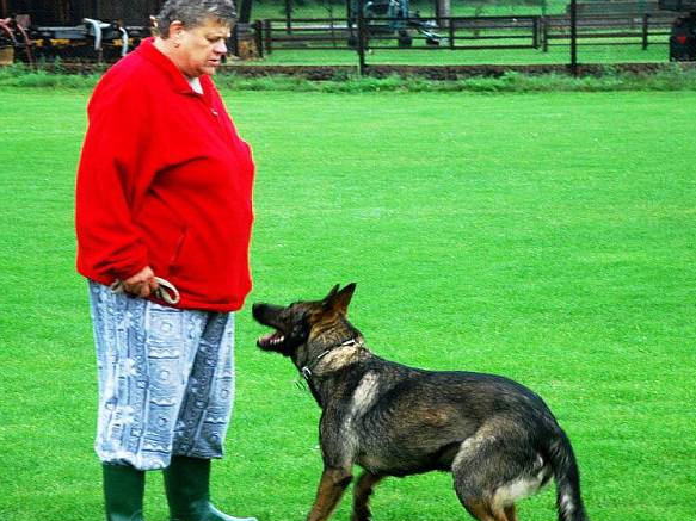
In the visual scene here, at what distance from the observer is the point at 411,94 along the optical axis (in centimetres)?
2402

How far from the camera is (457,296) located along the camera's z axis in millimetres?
9566

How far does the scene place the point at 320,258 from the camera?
1072cm

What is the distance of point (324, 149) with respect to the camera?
1703cm

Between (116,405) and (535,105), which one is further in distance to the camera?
(535,105)

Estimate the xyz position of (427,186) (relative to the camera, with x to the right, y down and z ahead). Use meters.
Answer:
(0.87, -0.80, 14.38)

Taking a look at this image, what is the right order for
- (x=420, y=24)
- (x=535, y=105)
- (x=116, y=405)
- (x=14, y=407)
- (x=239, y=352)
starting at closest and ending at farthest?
(x=116, y=405) < (x=14, y=407) < (x=239, y=352) < (x=535, y=105) < (x=420, y=24)

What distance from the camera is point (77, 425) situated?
6723mm

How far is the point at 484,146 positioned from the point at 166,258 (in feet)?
41.6

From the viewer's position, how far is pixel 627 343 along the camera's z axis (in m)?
8.28

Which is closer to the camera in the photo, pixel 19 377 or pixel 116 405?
pixel 116 405

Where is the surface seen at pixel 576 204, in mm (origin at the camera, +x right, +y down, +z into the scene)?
(2283, -562, 13262)

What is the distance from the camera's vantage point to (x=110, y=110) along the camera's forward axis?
474 cm

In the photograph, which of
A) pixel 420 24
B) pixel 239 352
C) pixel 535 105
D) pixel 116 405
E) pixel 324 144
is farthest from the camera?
pixel 420 24

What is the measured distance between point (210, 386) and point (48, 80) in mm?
20796

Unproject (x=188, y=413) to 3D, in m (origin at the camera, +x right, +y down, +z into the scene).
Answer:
(-0.62, 0.60, 5.16)

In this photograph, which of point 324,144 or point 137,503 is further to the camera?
point 324,144

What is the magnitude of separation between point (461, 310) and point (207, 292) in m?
4.42

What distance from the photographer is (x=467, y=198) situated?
13647mm

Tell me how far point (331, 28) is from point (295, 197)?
25.8 metres

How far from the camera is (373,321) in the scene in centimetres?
885

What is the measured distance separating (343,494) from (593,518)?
104 cm

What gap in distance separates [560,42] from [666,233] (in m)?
27.4
